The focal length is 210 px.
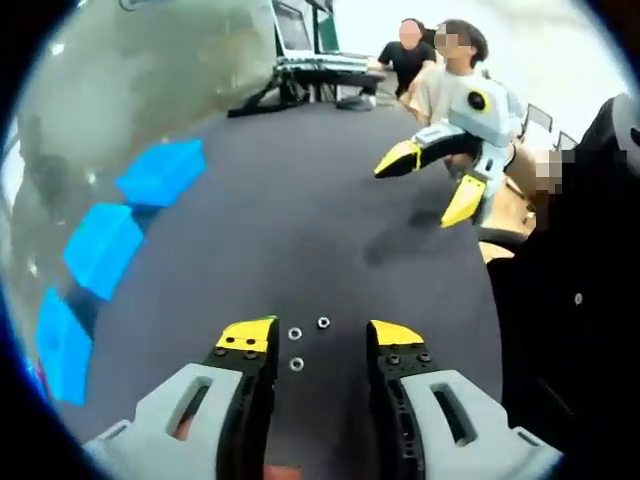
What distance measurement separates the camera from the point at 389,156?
182 mm

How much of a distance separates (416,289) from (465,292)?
51mm

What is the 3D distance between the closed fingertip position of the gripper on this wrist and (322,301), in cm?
3.8

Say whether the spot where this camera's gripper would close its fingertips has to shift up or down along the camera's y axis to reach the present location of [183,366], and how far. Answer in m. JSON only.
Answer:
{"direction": "down", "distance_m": 0.059}

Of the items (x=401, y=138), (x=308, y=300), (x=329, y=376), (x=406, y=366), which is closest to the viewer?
(x=406, y=366)

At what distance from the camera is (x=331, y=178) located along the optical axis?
0.273 meters

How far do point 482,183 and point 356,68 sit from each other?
1.884 feet

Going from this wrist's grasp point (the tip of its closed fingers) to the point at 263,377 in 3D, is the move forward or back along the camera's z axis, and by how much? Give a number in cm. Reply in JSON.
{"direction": "back", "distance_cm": 5.9}

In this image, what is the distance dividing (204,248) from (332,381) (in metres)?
0.178

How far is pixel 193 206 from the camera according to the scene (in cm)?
24.8

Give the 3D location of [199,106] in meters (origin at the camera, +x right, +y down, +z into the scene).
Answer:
(-0.439, -0.438, 0.541)

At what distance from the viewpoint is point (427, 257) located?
0.612 ft

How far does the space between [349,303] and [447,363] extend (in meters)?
0.096

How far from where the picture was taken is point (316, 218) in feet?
0.737

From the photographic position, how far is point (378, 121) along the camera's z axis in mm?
438

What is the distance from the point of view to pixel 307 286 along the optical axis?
172mm

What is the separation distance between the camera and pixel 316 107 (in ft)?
1.718

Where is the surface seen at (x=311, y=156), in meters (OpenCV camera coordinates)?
(-0.023, -0.120, 0.316)

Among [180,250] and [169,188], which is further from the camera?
[169,188]

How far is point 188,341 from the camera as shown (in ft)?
0.438

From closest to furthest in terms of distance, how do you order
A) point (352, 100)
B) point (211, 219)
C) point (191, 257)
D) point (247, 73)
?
point (191, 257)
point (211, 219)
point (352, 100)
point (247, 73)

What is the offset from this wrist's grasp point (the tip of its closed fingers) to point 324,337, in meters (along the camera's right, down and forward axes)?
(0.001, 0.026, 0.019)

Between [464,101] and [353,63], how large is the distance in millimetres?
502

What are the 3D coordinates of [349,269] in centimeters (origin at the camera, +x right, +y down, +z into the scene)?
(2.0, 3.1, 18.2)

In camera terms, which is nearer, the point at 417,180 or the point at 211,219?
the point at 211,219

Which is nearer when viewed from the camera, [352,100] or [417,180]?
[417,180]

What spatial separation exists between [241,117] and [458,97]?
0.551 metres
